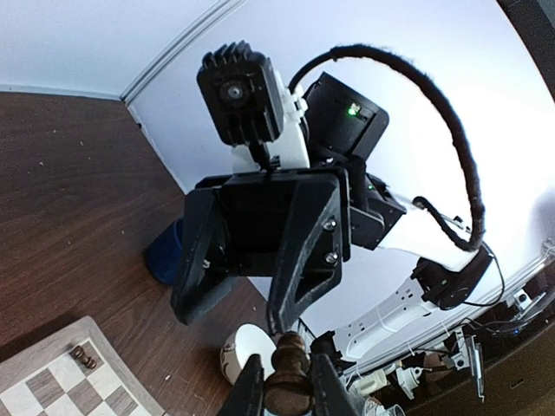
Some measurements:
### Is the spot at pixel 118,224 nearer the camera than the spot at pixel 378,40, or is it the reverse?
Closer: the spot at pixel 118,224

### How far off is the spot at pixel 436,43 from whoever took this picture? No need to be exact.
Roughly 545 mm from the viewpoint.

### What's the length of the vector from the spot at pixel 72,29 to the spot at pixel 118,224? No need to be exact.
About 360 mm.

